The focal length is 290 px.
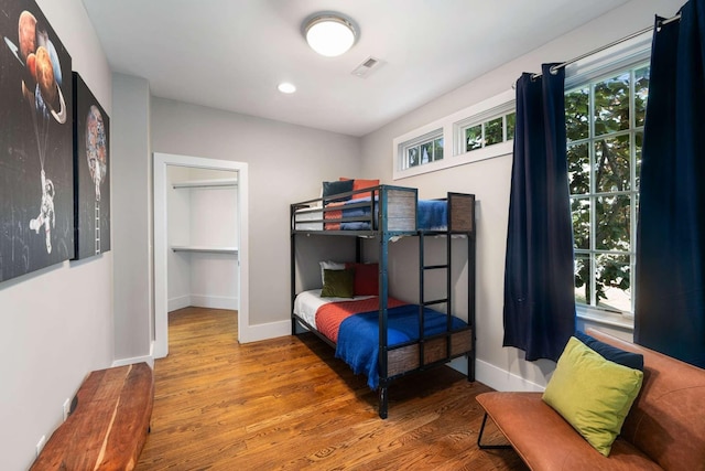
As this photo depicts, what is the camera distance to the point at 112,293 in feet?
8.26

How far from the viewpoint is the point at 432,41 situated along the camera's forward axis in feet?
6.74

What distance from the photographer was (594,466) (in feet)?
3.84

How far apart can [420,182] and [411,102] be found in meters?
0.84

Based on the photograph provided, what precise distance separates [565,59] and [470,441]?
103 inches

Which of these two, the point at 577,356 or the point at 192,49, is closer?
the point at 577,356

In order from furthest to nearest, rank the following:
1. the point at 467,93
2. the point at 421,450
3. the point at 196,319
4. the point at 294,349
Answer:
the point at 196,319
the point at 294,349
the point at 467,93
the point at 421,450

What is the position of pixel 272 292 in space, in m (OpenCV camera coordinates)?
(-0.99, 0.71, 3.59)

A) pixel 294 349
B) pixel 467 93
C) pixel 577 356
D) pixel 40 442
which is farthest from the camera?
pixel 294 349

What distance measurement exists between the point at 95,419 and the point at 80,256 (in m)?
0.83

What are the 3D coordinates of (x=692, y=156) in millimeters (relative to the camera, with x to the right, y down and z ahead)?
(1592, -372, 1358)

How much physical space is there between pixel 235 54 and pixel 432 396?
3097 millimetres

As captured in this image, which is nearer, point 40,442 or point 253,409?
point 40,442

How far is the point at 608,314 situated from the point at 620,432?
0.75 meters

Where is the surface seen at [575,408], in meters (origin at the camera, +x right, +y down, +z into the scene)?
(1.04, 0.81, 1.36)

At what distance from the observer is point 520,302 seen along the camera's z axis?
6.98ft

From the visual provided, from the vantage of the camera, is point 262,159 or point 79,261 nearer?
point 79,261

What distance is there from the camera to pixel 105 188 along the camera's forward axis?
215 centimetres

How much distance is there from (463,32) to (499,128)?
0.86 metres

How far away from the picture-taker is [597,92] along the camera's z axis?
1.93m

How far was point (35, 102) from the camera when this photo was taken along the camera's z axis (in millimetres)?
1077

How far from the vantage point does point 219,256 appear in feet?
16.1

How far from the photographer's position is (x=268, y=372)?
107 inches
